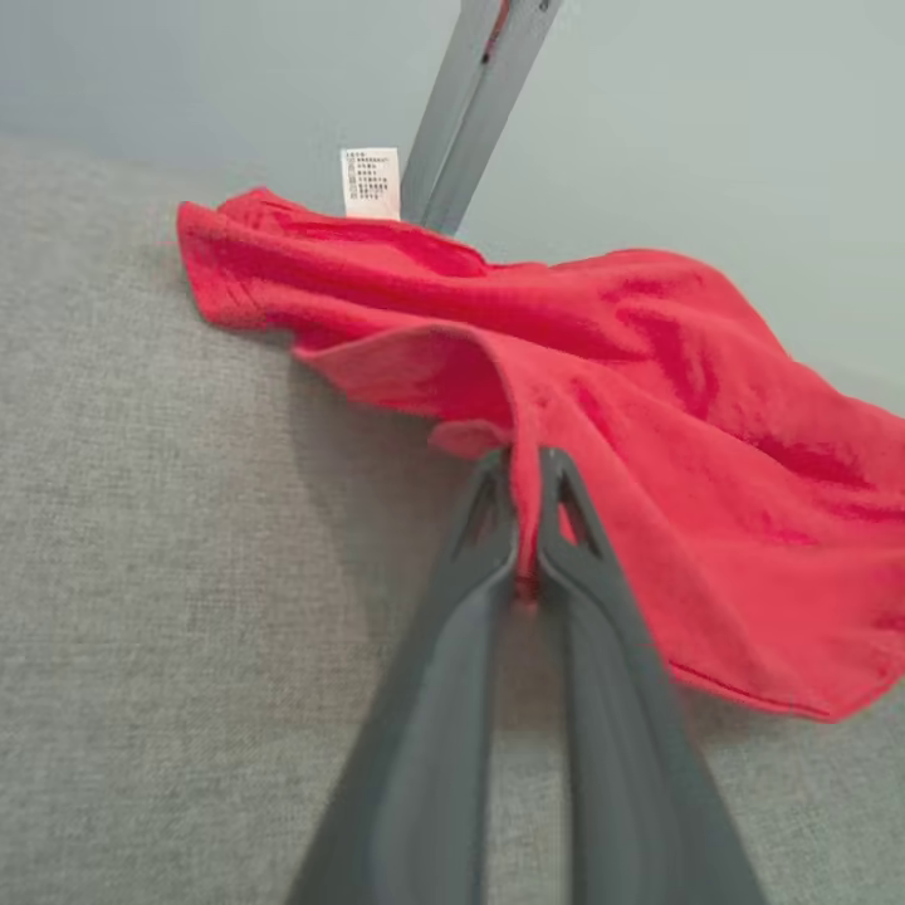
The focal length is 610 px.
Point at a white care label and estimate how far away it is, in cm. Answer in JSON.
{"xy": [371, 171], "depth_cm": 28.0}
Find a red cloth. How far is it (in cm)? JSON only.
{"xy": [806, 538], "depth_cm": 26.7}
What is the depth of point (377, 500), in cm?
19.4
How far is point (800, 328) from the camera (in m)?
0.896
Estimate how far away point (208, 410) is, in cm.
19.0
